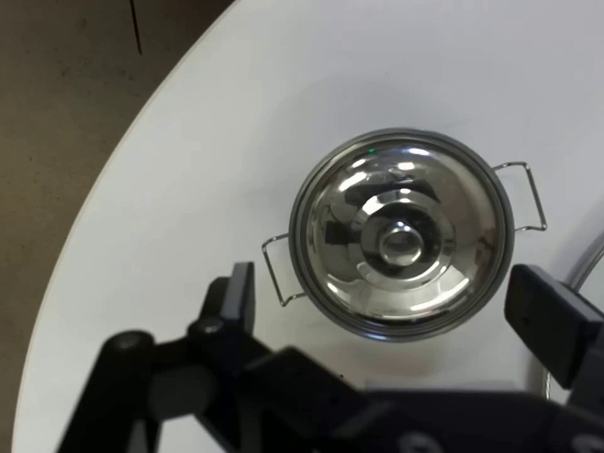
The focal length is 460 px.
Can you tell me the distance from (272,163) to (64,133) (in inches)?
37.60

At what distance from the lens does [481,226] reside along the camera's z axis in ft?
0.662

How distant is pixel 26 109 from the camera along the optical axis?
3.411 ft

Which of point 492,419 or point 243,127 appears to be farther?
point 243,127

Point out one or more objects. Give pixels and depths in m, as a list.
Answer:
- small steel lid (402, 245): 0.203 m

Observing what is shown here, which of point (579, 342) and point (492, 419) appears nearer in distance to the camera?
point (492, 419)

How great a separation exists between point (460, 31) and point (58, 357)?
0.299 metres

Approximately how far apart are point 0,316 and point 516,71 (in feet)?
4.160

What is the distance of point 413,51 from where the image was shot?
0.237 metres

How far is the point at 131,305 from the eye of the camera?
27.7 centimetres

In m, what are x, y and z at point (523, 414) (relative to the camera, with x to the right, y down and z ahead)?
(0.043, 0.037, 0.091)

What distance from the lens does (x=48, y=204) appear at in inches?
41.95

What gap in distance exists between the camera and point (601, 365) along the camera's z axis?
97mm

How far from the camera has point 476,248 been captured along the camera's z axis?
0.204 m

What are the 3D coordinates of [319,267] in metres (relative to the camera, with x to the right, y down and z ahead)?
(0.008, 0.019, 0.216)

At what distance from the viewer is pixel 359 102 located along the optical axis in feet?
0.798

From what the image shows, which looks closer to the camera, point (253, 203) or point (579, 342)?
point (579, 342)

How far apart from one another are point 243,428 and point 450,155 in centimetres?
14.5
